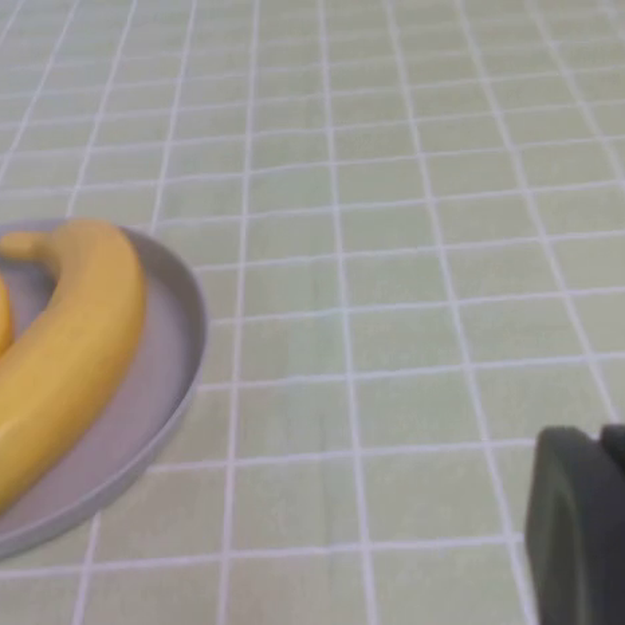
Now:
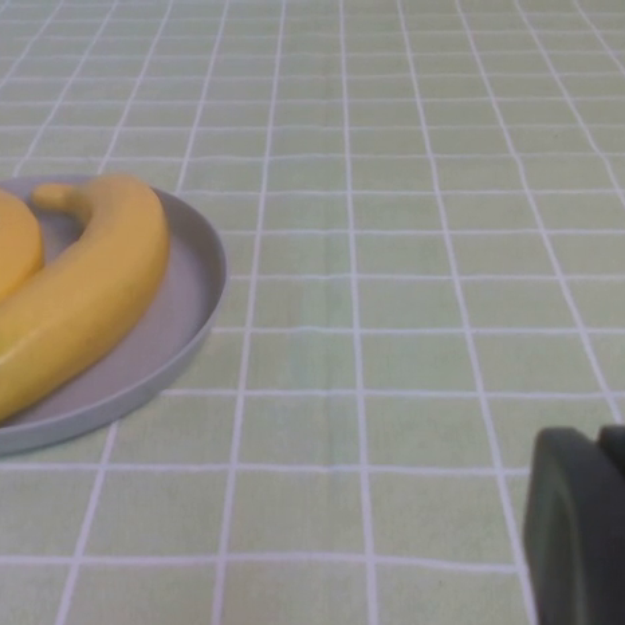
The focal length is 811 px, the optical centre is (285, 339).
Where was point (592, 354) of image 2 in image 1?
[604, 387]
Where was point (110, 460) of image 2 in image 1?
[95, 559]
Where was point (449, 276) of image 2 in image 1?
[446, 302]
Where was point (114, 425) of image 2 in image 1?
[97, 516]
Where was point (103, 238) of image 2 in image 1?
[70, 307]
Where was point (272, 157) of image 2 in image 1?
[251, 171]
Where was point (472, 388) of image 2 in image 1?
[476, 437]
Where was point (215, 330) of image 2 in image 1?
[200, 389]
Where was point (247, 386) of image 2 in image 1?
[237, 455]
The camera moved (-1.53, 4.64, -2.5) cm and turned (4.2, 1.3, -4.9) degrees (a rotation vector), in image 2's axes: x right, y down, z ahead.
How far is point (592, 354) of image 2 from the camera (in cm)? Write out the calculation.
In image 1: (604, 387)
Lens distortion: small
Corrected for the turn = (604, 387) rotated by (-4.2, -1.3, 4.9) degrees = (578, 473)
Parallax in y = 473 − 354 = 119 px
Pixels from centre = 473 − 339 = 134 px
Depth = (focal length × move down − pixels from centre × move ahead) / parallax = (811 × 4.64 − 134 × (-2.5)) / 119 = (3763.04 − (-335)) / 119 = 4098.04 / 119 = 34.4 cm
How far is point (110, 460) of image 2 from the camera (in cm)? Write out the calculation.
In image 1: (95, 559)
Lens distortion: small
Corrected for the turn = (95, 559) rotated by (-4.2, -1.3, 4.9) degrees = (50, 607)
Parallax in y = 607 − 460 = 147 px
Pixels from centre = 607 − 339 = 268 px
Depth = (focal length × move down − pixels from centre × move ahead) / parallax = (811 × 4.64 − 268 × (-2.5)) / 147 = (3763.04 − (-670)) / 147 = 4433.04 / 147 = 30.2 cm
